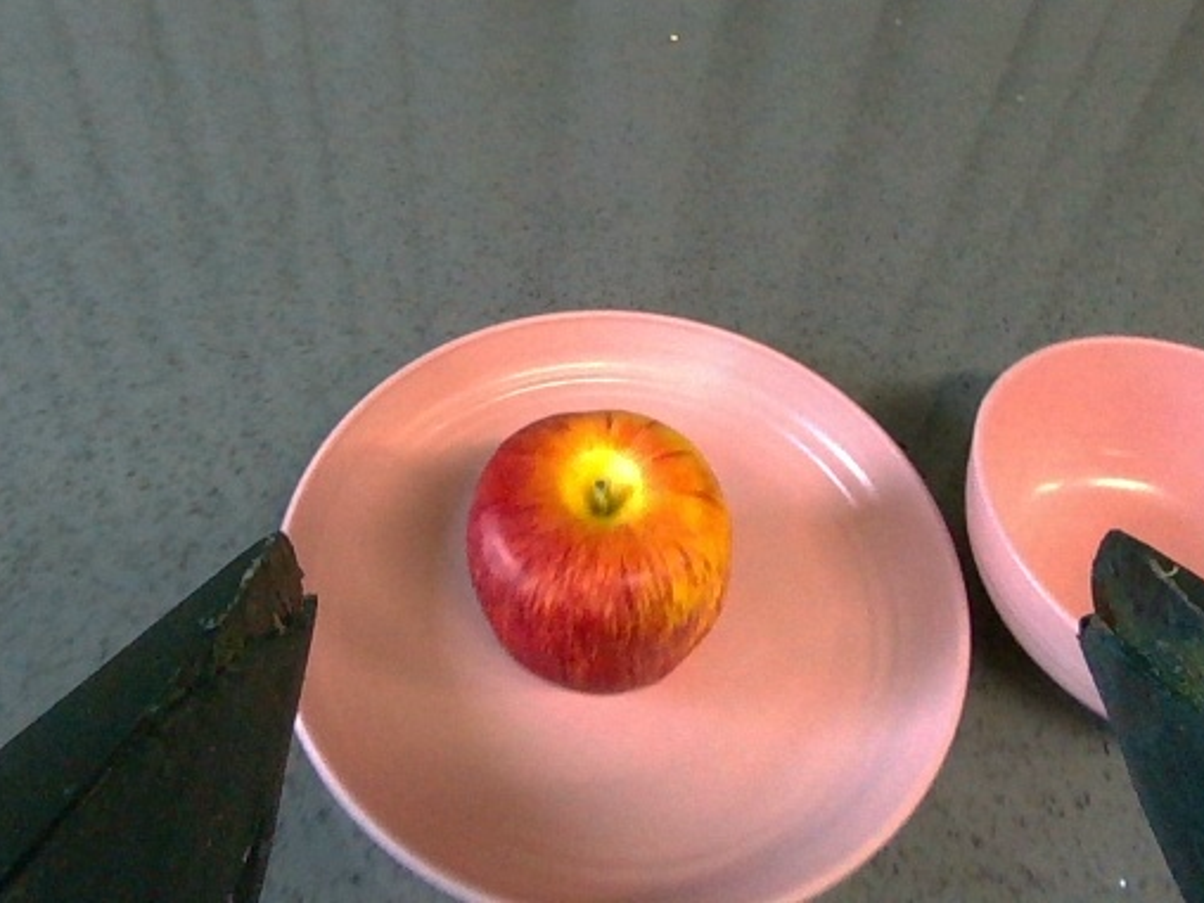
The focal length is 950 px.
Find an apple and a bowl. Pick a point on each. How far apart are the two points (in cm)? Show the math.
Apple: at (598, 513), depth ~ 23.0 cm
Bowl: at (1167, 442), depth ~ 31.1 cm
Difference across the image ~ 18.9 cm
Depth difference = 31.1 - 23.0 = 8.1 cm
Distance = sqrt(difference across the image**2 + depth difference**2) = sqrt(18.9**2 + 8.1**2) = 20.6 cm
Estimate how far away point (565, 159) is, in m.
0.456
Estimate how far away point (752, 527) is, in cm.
30.2
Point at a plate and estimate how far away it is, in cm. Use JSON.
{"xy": [754, 773], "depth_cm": 24.9}
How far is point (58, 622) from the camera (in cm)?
27.0
